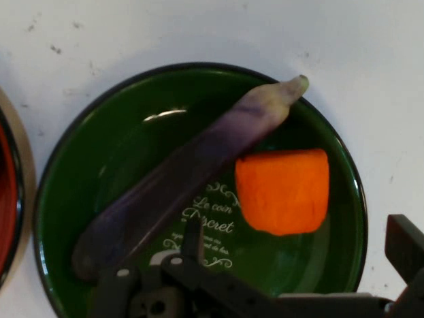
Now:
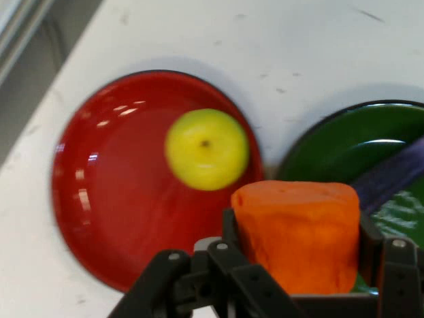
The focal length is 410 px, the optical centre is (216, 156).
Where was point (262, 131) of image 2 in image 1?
[31, 112]
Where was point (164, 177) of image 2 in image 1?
out of view
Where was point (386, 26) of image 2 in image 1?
out of view
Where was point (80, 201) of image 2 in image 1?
out of view
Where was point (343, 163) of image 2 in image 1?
[145, 154]
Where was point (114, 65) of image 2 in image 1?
out of view
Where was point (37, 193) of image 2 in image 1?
out of view
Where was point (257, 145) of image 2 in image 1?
[10, 136]
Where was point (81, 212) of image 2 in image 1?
out of view
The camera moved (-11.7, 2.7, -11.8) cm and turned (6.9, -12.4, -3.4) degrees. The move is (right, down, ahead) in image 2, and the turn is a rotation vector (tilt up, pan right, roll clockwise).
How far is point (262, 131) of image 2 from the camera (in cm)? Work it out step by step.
Match in image 1: (31, 112)
Lens distortion: small
Corrected for the turn = (31, 112) rotated by (-6.9, 12.4, 3.4) degrees = (132, 155)
Disparity in x = 132 - 262 = -130 px
Pixels from centre = 132 - 216 = -84 px
Depth = (focal length * move right - pixels from centre * move ahead) / disparity = (410 * (-11.7) - (-84) * (-11.8)) / (-130) = (-4797 - 991.2) / (-130) = -5788.2 / (-130) = 44.5 cm
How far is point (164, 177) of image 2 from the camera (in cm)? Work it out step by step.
Match in image 1: out of view, so can't triangulate
Estimated depth ~ 46.6 cm
